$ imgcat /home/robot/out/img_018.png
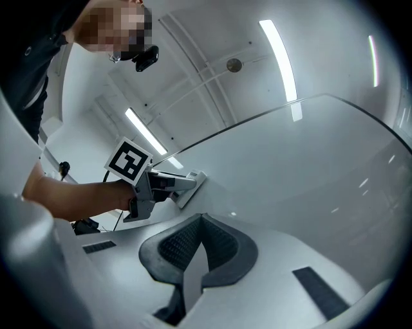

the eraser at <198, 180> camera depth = 24.7 centimeters
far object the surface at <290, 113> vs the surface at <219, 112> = the surface at <219, 112>
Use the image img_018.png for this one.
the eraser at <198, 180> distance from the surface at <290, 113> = 38.7 centimeters
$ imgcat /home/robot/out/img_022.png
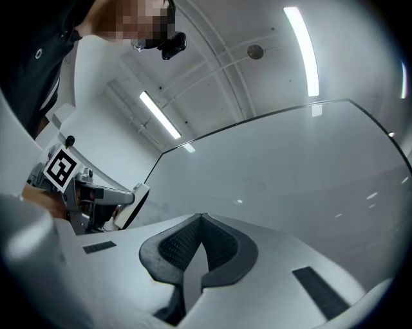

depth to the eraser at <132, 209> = 16.5 centimeters
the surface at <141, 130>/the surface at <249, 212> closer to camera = the surface at <249, 212>
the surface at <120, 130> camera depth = 219.4 centimeters
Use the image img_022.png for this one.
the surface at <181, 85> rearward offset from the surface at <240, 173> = 151.1 centimeters
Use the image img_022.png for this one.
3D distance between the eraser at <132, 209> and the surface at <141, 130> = 321.7 centimeters
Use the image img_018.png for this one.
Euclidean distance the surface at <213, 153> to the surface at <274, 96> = 255.5 centimeters
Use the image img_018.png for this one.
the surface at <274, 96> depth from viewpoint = 168.7 centimeters
